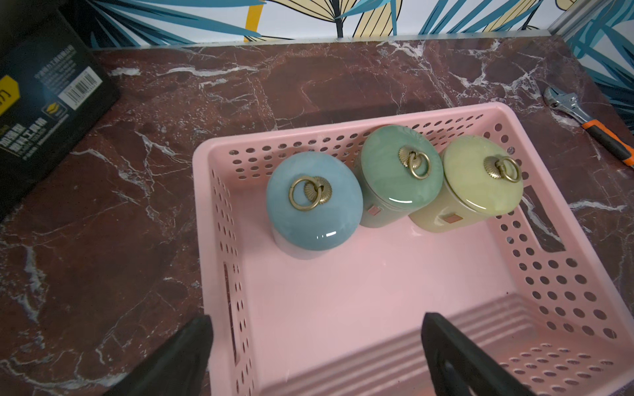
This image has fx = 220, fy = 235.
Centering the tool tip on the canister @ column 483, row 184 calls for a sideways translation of 151 millimetres right.
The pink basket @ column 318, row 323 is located 151 millimetres from the end effector's fingertips.
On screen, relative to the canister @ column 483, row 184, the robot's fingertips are lower.
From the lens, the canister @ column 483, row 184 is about 201 millimetres away.
